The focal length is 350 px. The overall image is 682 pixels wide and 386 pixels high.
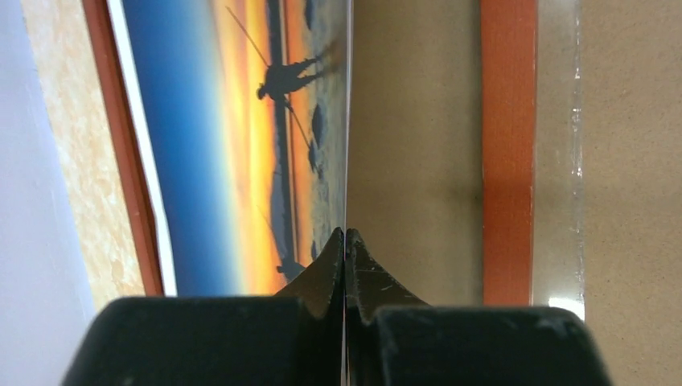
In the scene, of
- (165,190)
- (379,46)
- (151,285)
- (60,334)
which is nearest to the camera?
(379,46)

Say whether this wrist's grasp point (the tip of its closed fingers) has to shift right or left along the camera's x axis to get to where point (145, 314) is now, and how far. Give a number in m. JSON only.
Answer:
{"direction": "left", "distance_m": 0.020}

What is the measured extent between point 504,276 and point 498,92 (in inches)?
3.32

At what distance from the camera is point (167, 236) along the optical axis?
0.321 meters

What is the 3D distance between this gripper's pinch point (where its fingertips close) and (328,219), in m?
0.080

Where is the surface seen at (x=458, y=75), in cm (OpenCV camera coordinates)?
(5.5, -5.8, 17.1)

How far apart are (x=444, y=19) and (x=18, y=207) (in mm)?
496

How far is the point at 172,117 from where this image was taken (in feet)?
0.923

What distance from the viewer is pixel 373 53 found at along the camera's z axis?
18.9cm

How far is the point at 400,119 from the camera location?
190 millimetres

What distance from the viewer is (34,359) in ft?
1.377

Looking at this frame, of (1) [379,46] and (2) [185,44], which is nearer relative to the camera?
(1) [379,46]

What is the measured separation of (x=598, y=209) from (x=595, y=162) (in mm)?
21

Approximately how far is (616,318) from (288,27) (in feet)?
0.758

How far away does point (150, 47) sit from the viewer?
0.274 m

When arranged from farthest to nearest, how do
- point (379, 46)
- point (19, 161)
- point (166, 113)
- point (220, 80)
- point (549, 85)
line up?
point (19, 161) > point (166, 113) > point (220, 80) > point (379, 46) > point (549, 85)

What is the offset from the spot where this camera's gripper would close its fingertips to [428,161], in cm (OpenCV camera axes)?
(4.4, -3.6, 3.8)

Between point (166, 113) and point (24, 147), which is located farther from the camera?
point (24, 147)

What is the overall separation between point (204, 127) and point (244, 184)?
5.5 cm

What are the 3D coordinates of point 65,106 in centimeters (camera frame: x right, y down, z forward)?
(-30.9, -9.5, 37.7)

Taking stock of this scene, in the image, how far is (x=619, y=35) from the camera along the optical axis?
139mm

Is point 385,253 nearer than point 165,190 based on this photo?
Yes

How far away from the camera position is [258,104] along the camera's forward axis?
23.2cm

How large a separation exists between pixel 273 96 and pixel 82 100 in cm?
26.4

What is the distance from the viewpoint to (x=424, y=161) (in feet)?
0.619

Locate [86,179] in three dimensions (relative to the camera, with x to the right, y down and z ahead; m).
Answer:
(-0.295, -0.015, 0.390)

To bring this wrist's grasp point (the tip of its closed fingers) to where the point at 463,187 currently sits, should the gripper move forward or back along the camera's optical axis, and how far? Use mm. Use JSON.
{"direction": "forward", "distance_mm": 32}
